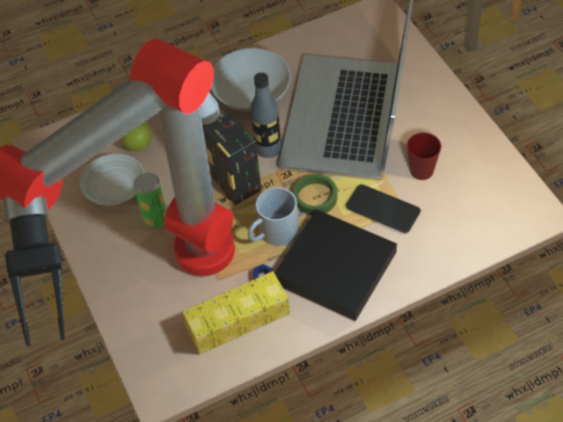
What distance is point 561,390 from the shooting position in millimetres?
2951

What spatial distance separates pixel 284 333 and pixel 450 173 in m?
0.53

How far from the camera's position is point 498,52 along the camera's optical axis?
370.3cm

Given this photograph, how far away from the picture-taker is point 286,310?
2112 millimetres

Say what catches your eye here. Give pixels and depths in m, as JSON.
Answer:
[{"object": "cup", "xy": [423, 155], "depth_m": 2.315}, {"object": "can", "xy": [150, 200], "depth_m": 2.183}]

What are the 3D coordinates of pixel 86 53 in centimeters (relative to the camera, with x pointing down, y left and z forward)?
(-56.7, 70.0, 381.1)

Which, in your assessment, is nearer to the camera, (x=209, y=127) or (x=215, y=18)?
(x=209, y=127)

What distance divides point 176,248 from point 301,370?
3.151ft

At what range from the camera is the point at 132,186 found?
2332 millimetres

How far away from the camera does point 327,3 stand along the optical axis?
12.766 ft

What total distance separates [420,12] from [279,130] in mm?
1688

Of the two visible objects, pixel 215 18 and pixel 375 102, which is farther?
pixel 215 18

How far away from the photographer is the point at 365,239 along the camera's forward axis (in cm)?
217.8

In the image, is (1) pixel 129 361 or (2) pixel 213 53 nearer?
(1) pixel 129 361

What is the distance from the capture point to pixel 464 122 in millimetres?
2392

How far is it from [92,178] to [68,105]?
1.39 metres

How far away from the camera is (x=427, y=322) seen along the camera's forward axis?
10.169 ft

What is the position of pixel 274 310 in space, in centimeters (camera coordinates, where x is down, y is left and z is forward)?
(19.7, 1.5, 209.0)
